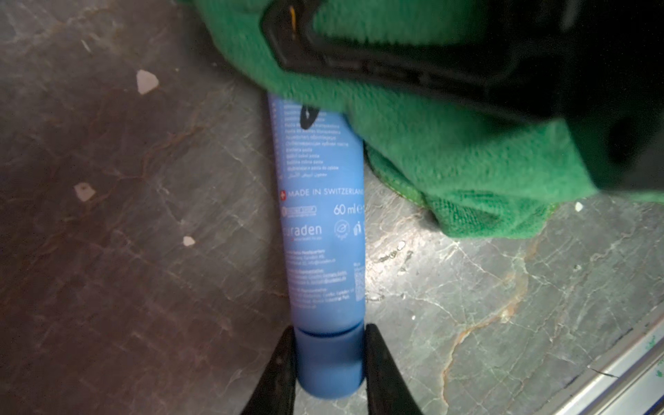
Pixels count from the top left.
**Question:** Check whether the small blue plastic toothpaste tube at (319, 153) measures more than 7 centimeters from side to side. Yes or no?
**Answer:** No.

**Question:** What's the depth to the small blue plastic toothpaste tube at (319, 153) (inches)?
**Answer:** 3.3 inches.

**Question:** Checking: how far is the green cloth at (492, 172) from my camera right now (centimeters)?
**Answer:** 6.8 centimeters.

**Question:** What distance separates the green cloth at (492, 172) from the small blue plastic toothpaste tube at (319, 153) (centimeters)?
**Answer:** 5.4 centimeters.

